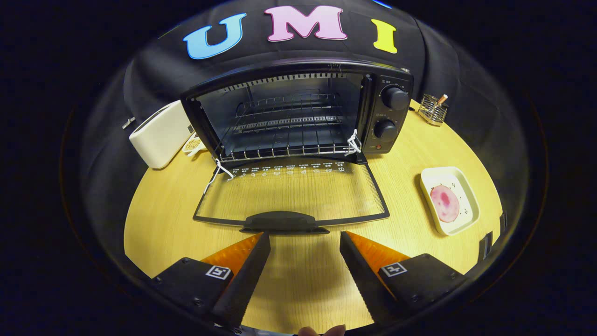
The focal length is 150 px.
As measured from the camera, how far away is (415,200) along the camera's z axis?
212mm

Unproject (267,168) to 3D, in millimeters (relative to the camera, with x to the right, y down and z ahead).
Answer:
(-64, -12, 272)

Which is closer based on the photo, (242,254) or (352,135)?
(242,254)

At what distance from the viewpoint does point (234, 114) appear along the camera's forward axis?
11.29 inches

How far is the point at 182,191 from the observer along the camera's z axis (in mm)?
258

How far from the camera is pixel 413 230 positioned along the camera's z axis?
178 millimetres

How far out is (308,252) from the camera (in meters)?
0.179

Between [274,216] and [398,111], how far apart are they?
0.815ft

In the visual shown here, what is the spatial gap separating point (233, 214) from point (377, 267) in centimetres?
20.8

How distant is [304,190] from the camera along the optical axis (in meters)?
0.237

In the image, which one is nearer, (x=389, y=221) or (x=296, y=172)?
(x=389, y=221)

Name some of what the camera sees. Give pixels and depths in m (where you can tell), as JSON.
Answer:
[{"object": "dark handle", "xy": [283, 221], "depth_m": 0.172}, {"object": "wire rack", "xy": [284, 123]}, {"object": "table", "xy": [302, 275], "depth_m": 0.156}, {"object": "white pop-up toaster", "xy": [161, 135]}, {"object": "wire holder", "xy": [432, 109]}, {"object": "black toaster oven", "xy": [392, 116], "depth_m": 0.195}]

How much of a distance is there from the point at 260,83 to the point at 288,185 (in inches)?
6.99

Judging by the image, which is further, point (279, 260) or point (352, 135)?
point (352, 135)

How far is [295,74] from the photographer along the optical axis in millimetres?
139

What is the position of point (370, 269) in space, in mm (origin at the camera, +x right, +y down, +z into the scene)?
(43, 70, 72)

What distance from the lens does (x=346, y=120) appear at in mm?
260

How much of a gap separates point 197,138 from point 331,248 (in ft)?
1.479
